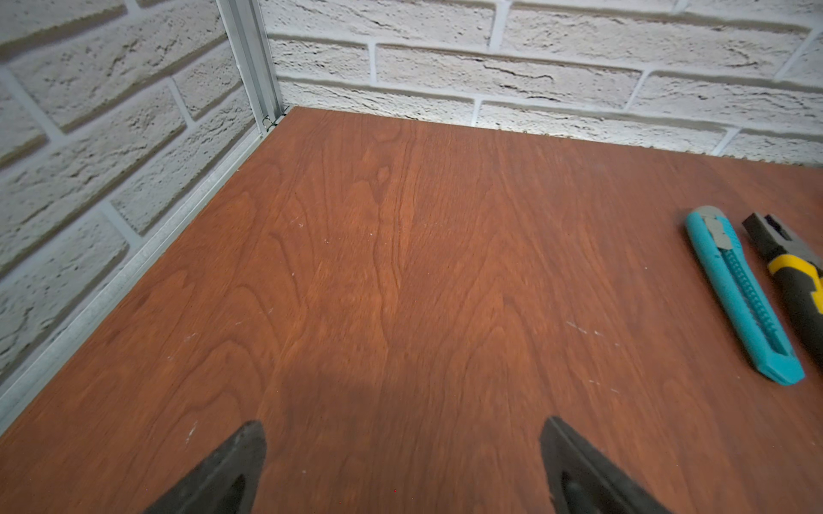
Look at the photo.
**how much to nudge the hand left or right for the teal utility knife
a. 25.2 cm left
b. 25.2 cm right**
b

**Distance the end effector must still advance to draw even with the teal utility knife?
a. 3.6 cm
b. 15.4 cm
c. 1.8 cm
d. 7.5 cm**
b

